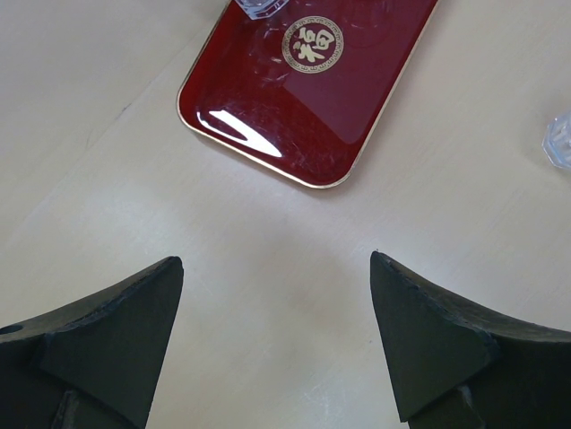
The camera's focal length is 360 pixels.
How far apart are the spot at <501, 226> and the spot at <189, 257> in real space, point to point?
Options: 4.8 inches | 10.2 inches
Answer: 10.2 inches
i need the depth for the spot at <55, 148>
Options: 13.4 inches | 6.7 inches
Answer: 13.4 inches
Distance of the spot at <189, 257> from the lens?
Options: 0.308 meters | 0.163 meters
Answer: 0.308 meters
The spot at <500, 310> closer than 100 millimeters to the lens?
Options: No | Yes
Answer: No
